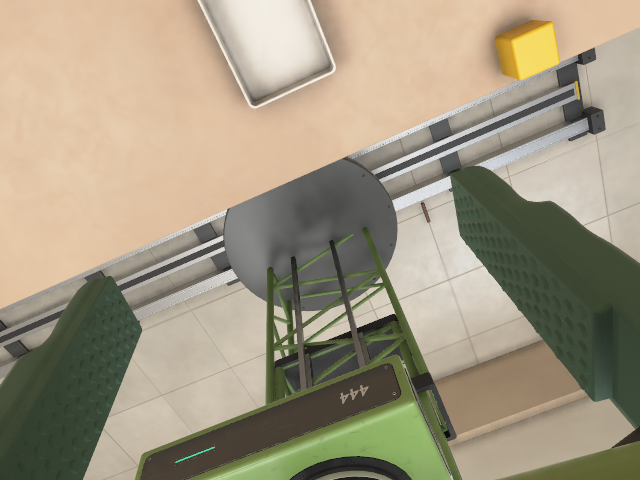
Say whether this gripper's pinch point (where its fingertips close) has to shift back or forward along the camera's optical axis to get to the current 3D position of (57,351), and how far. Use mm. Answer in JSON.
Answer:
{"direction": "back", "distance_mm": 33}

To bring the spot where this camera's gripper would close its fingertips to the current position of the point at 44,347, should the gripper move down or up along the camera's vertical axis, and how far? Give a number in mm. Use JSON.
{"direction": "down", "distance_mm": 21}

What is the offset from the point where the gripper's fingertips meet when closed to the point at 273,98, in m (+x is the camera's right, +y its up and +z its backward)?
(-0.044, 0.169, -0.404)

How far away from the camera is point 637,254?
5.846 feet

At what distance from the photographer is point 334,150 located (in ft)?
2.034

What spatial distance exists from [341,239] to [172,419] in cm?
115.1

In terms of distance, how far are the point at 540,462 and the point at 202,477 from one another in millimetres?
1425

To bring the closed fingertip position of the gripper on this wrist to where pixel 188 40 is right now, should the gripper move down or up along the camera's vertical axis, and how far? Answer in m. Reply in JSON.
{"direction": "up", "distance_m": 0.234}

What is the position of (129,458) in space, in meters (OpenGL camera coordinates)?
(-0.807, -0.926, -2.011)

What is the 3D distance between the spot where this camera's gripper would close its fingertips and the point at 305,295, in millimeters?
1275

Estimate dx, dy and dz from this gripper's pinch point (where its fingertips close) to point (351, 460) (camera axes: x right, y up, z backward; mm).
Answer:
(45, -242, -386)

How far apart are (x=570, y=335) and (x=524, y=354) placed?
2.019m

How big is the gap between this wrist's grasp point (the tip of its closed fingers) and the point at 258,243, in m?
1.192

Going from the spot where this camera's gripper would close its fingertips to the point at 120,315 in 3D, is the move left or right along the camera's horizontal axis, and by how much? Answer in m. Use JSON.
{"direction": "left", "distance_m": 0.049}

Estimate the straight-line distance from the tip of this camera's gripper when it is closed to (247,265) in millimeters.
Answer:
1226

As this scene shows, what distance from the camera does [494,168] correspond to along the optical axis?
1529 mm

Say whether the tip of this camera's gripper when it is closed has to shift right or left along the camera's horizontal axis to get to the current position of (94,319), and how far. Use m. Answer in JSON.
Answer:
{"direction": "left", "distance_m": 0.051}

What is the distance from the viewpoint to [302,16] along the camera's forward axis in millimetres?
542

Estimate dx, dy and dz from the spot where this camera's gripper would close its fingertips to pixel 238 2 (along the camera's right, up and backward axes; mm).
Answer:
(-81, 270, -384)

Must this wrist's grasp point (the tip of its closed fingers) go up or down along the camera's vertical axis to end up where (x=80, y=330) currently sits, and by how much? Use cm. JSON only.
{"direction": "down", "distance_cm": 1.8}
